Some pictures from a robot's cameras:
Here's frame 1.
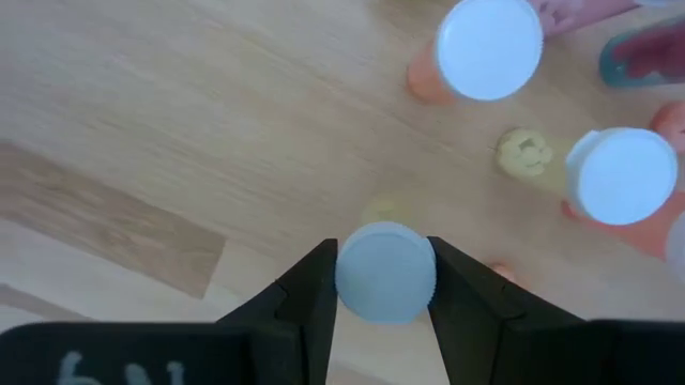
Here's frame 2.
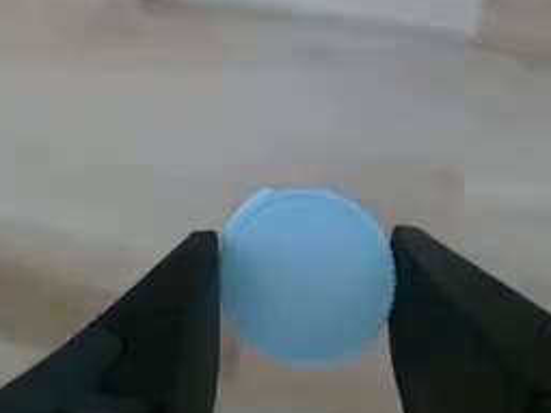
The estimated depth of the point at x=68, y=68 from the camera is 0.233 meters.
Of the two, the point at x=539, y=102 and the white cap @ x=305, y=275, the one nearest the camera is the white cap @ x=305, y=275.
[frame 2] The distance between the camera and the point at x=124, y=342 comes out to 0.069 meters.
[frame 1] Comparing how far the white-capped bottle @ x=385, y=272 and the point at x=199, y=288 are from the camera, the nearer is the white-capped bottle @ x=385, y=272.
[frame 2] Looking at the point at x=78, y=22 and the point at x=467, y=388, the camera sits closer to the point at x=467, y=388.
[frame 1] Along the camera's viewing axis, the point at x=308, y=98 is 0.151 meters out.
